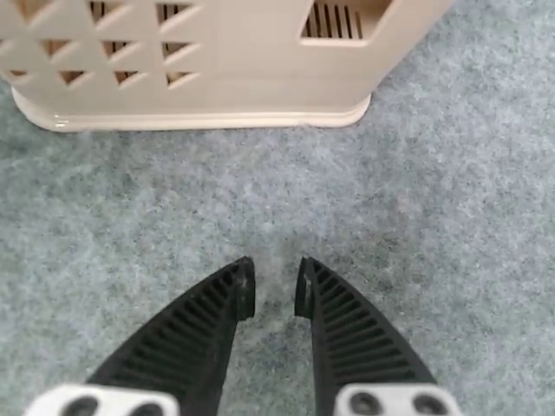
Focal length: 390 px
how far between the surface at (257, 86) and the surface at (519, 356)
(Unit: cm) 15.2
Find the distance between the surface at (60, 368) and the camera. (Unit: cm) 12.8
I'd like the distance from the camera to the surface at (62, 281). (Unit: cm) 13.4
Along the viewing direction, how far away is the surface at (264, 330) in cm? 14.4
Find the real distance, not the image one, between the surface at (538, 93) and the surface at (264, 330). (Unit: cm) 17.9
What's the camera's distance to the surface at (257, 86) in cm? 13.5
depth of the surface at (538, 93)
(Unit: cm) 19.9
